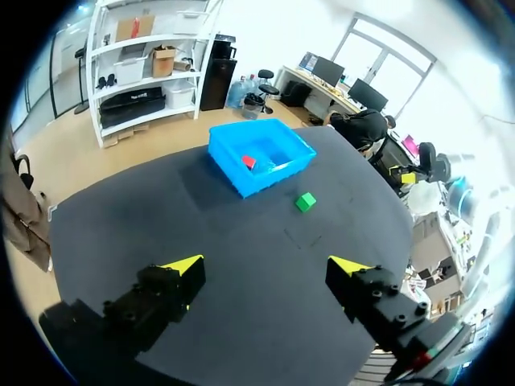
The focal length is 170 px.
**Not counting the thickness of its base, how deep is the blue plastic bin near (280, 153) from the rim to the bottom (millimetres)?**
68 millimeters.

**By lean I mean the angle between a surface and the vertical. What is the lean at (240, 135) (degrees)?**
6°.

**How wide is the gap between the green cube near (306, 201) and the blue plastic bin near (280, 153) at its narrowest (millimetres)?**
54 millimeters.

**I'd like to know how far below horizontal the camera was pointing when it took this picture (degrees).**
48°.

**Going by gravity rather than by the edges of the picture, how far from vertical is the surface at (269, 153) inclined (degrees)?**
88°.

